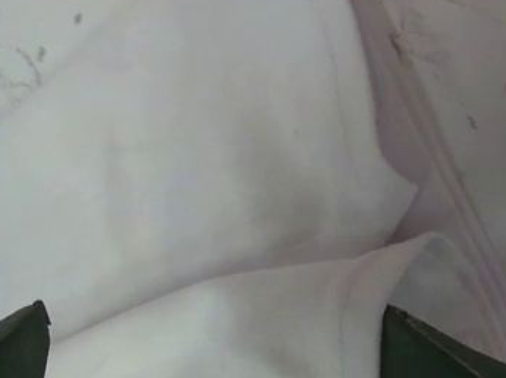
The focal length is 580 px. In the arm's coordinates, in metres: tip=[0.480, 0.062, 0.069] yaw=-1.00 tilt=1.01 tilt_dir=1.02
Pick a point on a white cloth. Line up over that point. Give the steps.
White cloth: at (195, 198)
Going straight down, the gripper lands at: (270, 307)
Error right in the picture ≈ -0.041 m
Error up in the picture ≈ 0.037 m
Picture right, in the arm's axes = (cos(yaw), sin(yaw)) = (cos(-1.00), sin(-1.00)) = (0.540, -0.841)
Picture up, in the arm's axes = (-sin(yaw), cos(yaw)) = (0.841, 0.540)
Move = error right × picture right + error up × picture up = -0.041 × (0.540, -0.841) + 0.037 × (0.841, 0.540) = (0.009, 0.054) m
New position = tip + move = (0.480, 0.062) + (0.009, 0.054) = (0.489, 0.116) m
Distance to move = √(0.009² + 0.054²) = 0.055 m
Already lined up (within 0.02 m)? 0.055 ≥ 0.02, so no
